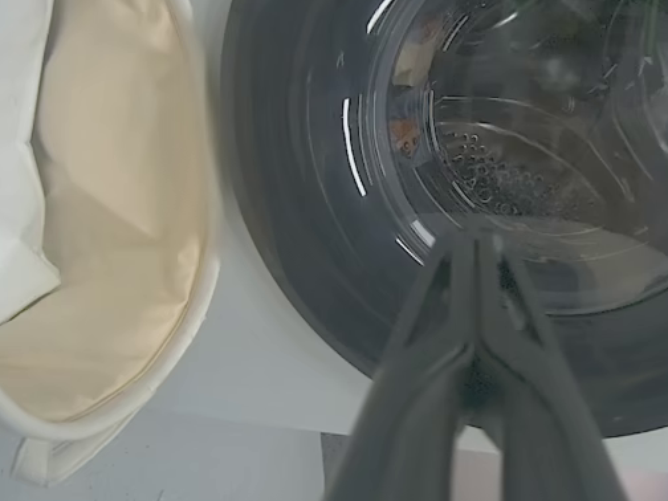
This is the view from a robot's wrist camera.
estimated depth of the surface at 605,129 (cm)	45.2
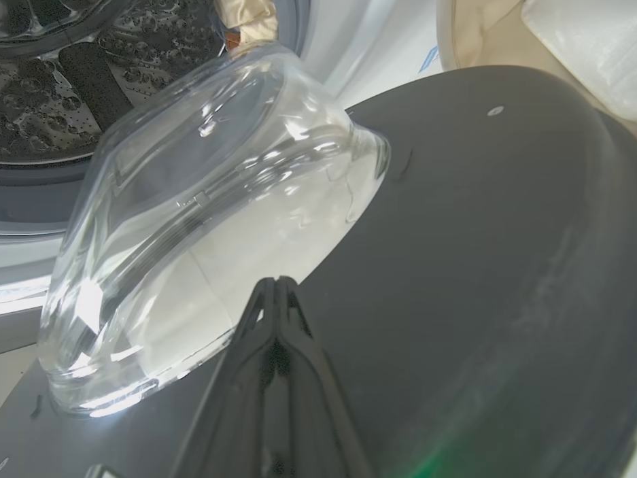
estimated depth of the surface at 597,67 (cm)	31.9
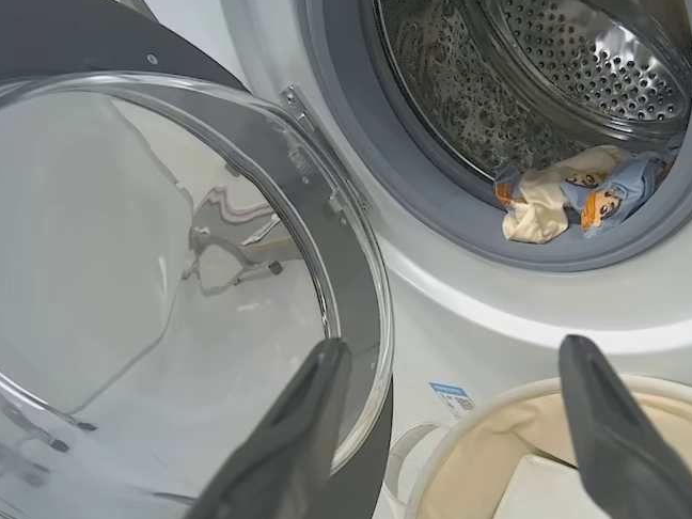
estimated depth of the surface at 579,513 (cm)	44.4
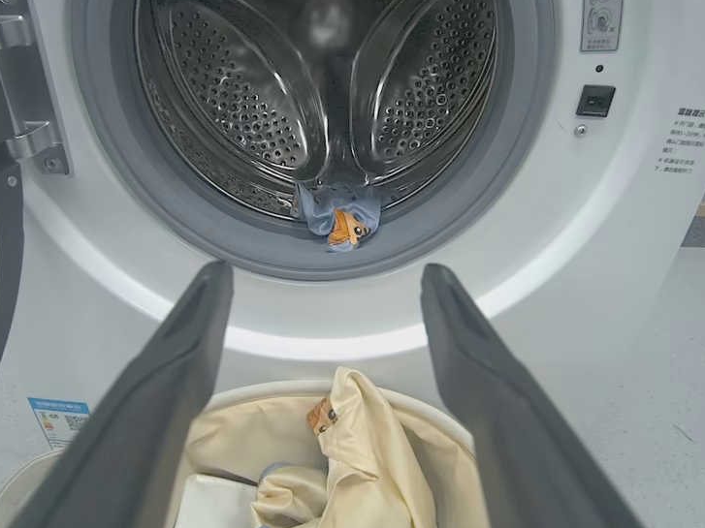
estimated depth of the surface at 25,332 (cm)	43.2
